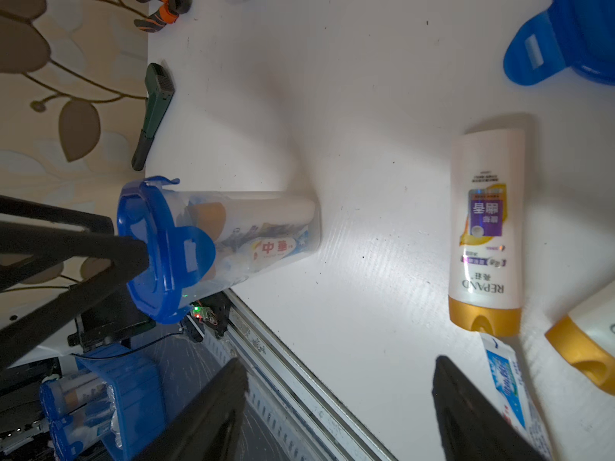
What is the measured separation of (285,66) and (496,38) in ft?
0.609

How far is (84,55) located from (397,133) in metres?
0.586

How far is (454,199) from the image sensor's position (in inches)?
6.19

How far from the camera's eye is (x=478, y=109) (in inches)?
6.19

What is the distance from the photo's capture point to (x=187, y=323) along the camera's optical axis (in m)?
0.471

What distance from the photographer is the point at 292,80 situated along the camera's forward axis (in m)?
0.257

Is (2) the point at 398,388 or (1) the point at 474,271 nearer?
(1) the point at 474,271

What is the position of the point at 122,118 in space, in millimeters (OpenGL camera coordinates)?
(-371, 213, -563)

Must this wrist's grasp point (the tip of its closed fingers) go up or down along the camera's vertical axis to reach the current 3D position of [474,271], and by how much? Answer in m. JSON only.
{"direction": "up", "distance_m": 0.025}

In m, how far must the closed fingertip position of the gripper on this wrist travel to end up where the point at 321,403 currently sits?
0.235

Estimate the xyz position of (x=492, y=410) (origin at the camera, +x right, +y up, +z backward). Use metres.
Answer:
(0.051, -0.046, -0.067)

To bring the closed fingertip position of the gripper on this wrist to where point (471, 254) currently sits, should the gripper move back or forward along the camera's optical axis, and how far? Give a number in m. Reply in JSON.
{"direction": "forward", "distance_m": 0.054}

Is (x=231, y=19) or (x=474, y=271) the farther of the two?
(x=231, y=19)

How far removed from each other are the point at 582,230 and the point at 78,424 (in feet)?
2.991

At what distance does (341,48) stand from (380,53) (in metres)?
0.039

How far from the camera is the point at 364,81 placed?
20.7 cm

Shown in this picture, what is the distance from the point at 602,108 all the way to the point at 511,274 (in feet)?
0.314

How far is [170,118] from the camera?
434 millimetres

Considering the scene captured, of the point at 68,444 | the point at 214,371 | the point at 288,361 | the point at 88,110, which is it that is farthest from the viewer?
the point at 68,444

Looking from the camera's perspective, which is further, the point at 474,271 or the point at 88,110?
the point at 88,110

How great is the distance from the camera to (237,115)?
32.0cm

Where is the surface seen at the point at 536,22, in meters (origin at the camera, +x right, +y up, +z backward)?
(0.128, 0.108, -0.128)

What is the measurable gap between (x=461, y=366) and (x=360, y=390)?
10.4 cm

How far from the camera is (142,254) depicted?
0.162m

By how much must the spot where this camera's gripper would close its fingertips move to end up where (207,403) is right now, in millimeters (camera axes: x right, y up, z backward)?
(-38, 4, 19)

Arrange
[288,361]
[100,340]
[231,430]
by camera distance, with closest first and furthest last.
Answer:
[231,430] → [288,361] → [100,340]

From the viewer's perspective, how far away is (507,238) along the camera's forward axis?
13.8 cm
